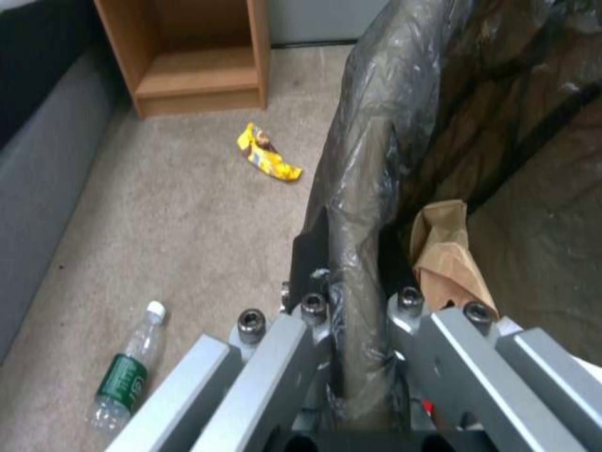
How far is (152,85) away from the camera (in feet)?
2.96

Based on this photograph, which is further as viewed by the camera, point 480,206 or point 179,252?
point 179,252

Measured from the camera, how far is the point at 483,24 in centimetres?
15.7

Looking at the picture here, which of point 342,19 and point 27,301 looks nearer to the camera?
point 27,301

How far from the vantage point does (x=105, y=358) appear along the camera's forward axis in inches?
21.43

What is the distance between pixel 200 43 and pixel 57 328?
76.8 centimetres

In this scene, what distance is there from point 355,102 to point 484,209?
0.619 feet

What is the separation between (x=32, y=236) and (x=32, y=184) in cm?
7.7

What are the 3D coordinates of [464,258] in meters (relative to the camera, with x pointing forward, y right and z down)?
(0.218, 0.116, 0.015)

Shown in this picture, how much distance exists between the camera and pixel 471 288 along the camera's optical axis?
0.21 meters

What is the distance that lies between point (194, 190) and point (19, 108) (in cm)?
33.8

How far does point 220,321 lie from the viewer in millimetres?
570

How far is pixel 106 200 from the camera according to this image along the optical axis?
0.75m

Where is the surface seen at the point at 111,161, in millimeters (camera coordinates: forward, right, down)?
(830, -518, -139)

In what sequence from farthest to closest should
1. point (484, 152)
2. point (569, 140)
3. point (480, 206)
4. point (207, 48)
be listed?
point (207, 48)
point (480, 206)
point (484, 152)
point (569, 140)

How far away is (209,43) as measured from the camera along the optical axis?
3.358 ft

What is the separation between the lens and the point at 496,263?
0.25 meters

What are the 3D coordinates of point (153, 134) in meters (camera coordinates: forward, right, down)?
(0.883, -0.430, -0.208)

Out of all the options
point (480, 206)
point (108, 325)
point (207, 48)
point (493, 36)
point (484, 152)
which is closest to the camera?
point (493, 36)

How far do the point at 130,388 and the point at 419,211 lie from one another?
46.4 centimetres

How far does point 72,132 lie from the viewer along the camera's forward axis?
0.72 m

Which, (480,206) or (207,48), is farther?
(207,48)

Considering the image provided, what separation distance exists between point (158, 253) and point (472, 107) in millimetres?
631
